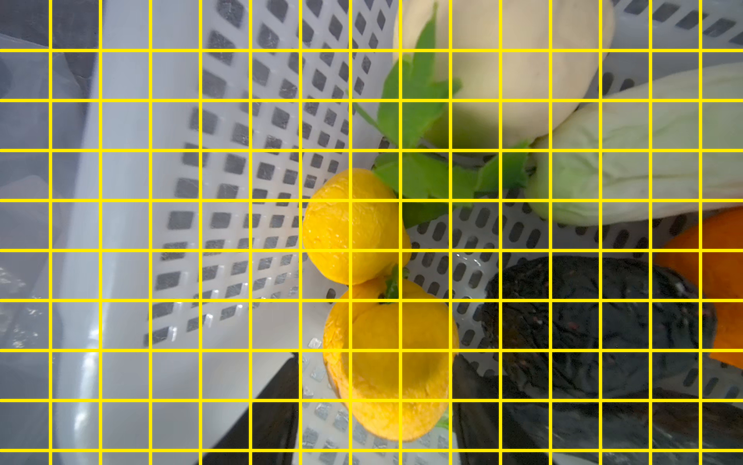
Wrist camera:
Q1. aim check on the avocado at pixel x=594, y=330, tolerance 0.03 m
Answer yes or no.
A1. no

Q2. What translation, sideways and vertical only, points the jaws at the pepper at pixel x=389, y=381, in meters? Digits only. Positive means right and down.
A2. (0.007, 0.007)

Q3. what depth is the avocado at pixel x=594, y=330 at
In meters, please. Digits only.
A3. 0.090

